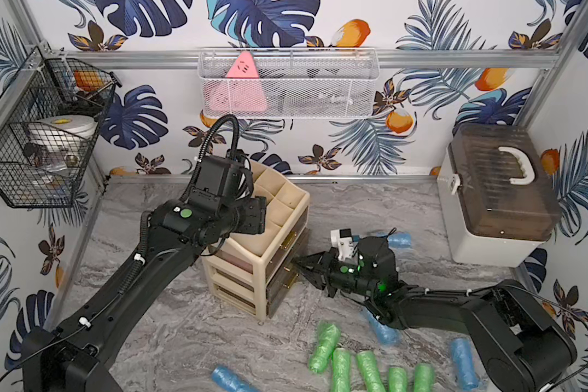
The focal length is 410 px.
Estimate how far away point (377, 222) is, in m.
1.147
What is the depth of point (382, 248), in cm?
74.2
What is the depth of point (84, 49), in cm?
95.1
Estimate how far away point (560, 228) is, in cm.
96.3
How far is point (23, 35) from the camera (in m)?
0.890
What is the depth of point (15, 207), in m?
0.798
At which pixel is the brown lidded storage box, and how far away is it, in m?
(498, 188), 1.006 m
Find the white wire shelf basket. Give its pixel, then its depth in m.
(276, 83), 1.045 m
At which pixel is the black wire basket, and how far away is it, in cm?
(34, 150), 95.8 cm
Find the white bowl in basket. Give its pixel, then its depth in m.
(64, 133), 0.808 m
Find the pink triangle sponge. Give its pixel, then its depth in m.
(238, 92), 0.891 m
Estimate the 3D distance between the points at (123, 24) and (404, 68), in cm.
66.5
